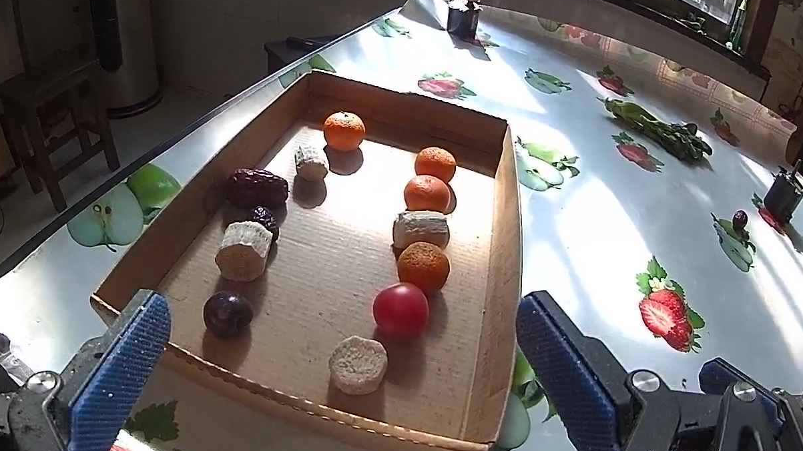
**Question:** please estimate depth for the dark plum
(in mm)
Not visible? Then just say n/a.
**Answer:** 198

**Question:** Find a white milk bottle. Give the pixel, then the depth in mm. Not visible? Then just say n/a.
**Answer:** n/a

